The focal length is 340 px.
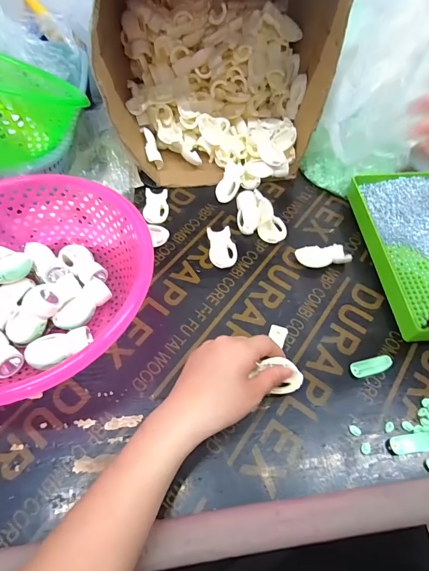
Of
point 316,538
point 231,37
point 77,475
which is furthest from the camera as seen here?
point 231,37

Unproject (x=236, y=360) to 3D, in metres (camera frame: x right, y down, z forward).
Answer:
(0.019, 0.066, 0.297)

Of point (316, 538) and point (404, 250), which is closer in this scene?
point (316, 538)

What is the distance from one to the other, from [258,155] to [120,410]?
396 millimetres

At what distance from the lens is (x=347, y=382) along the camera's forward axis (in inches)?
14.21

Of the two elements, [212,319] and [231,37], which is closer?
[212,319]

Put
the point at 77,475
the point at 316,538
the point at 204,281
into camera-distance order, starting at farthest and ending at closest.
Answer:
the point at 204,281 → the point at 77,475 → the point at 316,538

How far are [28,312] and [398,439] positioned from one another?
39.8 centimetres

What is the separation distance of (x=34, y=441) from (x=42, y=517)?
65mm

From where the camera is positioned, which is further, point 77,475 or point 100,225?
point 100,225

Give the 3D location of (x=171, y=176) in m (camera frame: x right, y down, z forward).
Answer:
(-0.066, -0.168, 0.521)

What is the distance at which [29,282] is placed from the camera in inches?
15.82

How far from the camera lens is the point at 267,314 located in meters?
0.405

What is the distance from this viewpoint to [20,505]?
30.1cm

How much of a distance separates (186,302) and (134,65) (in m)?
0.396

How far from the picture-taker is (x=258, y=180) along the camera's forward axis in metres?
0.509

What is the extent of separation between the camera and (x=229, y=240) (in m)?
0.449

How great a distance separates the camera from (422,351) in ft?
1.239

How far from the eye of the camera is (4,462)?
1.043ft

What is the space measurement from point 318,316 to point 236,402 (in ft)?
0.551

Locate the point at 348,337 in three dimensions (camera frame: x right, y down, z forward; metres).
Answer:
(0.153, 0.060, 0.387)

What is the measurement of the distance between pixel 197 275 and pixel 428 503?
324mm

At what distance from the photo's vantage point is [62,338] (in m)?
0.358
